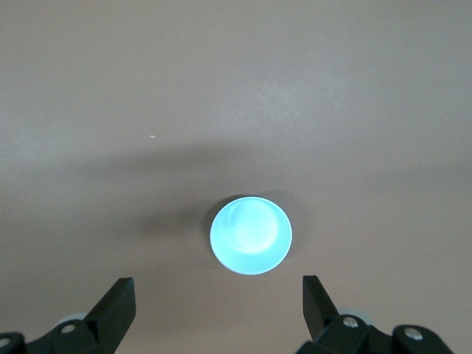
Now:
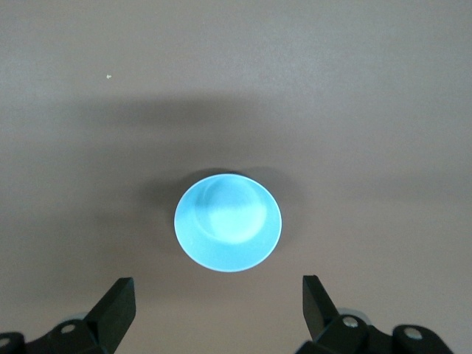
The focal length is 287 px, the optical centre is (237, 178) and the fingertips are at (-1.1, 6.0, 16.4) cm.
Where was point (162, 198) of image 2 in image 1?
[196, 224]
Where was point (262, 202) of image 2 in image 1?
[275, 216]
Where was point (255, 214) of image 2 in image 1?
[270, 227]
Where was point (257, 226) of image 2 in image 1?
[272, 237]
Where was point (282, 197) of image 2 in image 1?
[289, 211]
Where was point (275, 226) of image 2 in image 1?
[287, 234]
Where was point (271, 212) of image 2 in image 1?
[282, 223]
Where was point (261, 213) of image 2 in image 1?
[275, 225]
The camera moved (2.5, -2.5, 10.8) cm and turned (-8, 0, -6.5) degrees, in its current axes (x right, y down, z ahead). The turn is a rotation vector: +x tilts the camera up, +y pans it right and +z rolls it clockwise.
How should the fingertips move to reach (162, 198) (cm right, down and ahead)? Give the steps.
In image 1: (196, 224)
Lens distortion: small
With the camera's turn undone = (196, 224) rotated by (8, 0, 6.5) degrees = (194, 179)
Parallax in x = 194 − 162 = 32 px
Pixels from centre = 194 − 237 = -43 px
Depth = (focal length × move right − pixels from centre × move ahead) / parallax = (287 × 2.5 − (-43) × 10.8) / 32 = (717.5 − (-464.4)) / 32 = 1181.9 / 32 = 36.9 cm
Right of the camera = (x − centre x) × depth / focal length = (162 − 237) × 36.9 / 287 = -9.6 cm
Down from the camera = (y − centre y) × depth / focal length = (198 − 178) × 36.9 / 287 = 2.6 cm
From the fingertips = (right, down, depth) − fingertips = (-9.6, 2.6, 36.9) − (-1.1, 6.0, 16.4) = (-8.5, -3.4, 20.5) cm
Between the fingers? no
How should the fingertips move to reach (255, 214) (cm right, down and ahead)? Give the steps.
In image 1: (270, 227)
Lens distortion: small
With the camera's turn undone = (270, 227) rotated by (8, 0, 6.5) degrees = (266, 190)
Parallax in y = 190 − 214 = -24 px
Pixels from centre = 190 − 178 = 12 px
Depth = (focal length × move down − pixels from centre × move ahead) / parallax = (287 × (-2.5) − 12 × 10.8) / (-24) = (-717.5 − 129.6) / (-24) = -847.1 / (-24) = 35.3 cm
Right of the camera = (x − centre x) × depth / focal length = (255 − 237) × 35.3 / 287 = 2.2 cm
Down from the camera = (y − centre y) × depth / focal length = (214 − 178) × 35.3 / 287 = 4.4 cm
From the fingertips = (right, down, depth) − fingertips = (2.2, 4.4, 35.3) − (-1.1, 6.0, 16.4) = (3.3, -1.6, 18.9) cm
Between the fingers? no
